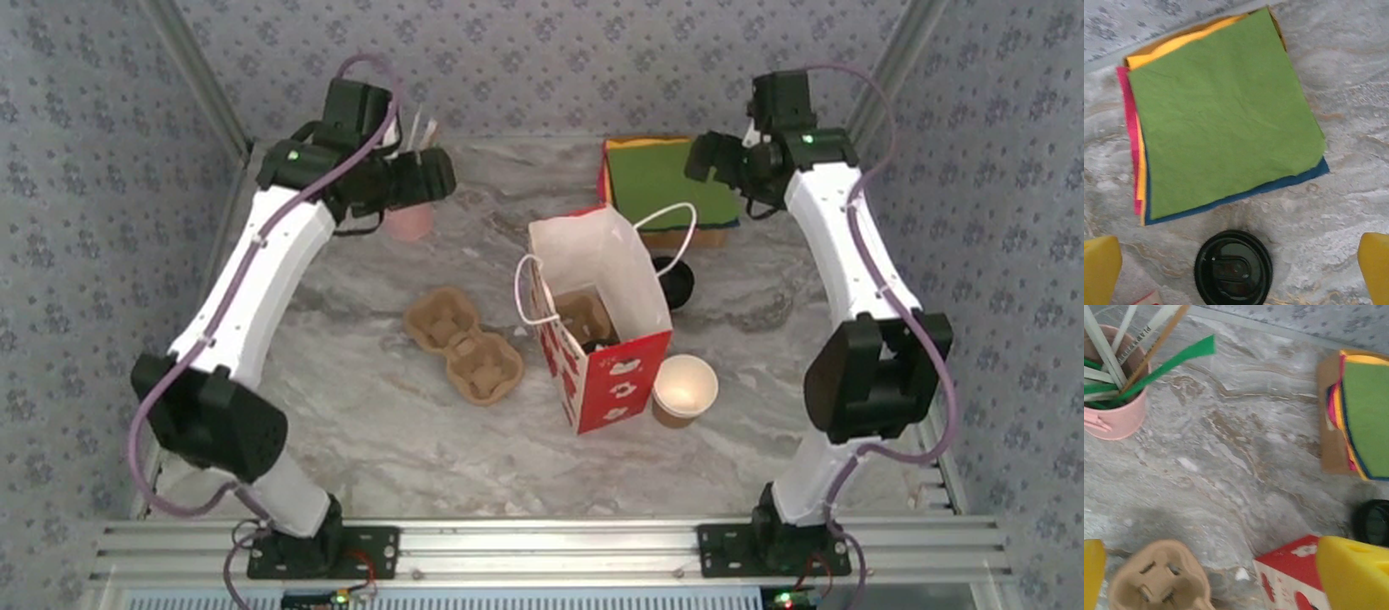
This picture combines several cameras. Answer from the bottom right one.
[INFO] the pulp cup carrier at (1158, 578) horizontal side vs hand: Left
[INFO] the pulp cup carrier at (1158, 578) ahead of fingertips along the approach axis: 6.1 in
